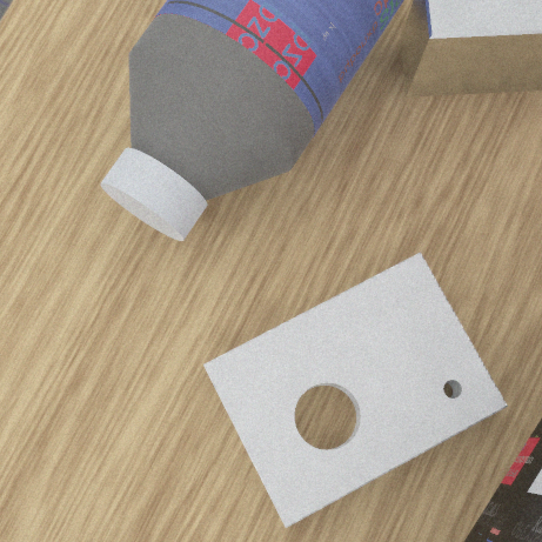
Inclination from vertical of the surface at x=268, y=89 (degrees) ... 57
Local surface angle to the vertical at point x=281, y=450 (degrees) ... 90
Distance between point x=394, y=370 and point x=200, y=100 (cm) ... 10
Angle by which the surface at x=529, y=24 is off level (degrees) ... 1
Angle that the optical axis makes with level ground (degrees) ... 78
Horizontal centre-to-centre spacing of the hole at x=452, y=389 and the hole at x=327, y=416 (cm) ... 4
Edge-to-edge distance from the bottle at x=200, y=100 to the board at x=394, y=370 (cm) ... 4
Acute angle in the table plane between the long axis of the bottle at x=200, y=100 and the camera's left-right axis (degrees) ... 57
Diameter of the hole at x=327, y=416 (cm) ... 2
